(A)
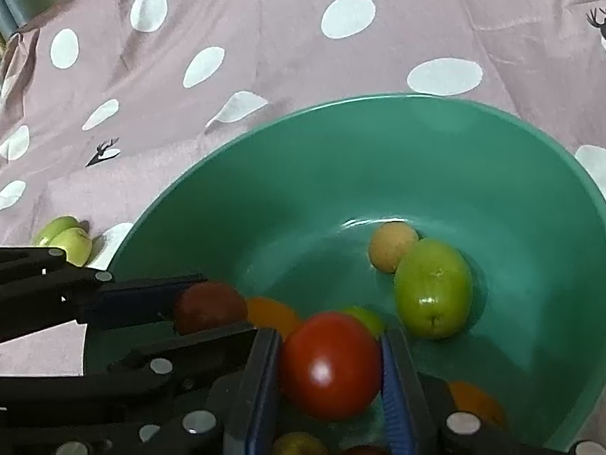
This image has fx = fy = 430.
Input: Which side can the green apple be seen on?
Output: right
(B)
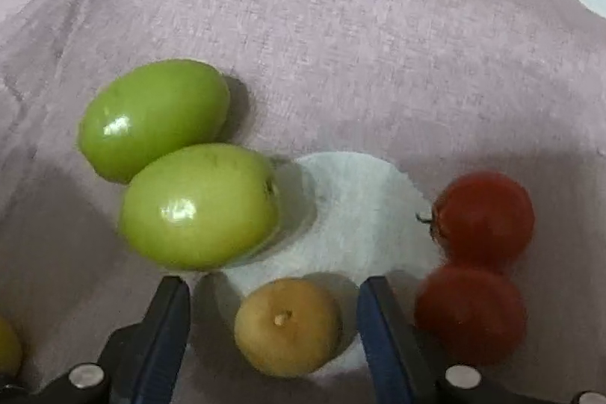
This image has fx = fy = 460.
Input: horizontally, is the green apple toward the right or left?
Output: left
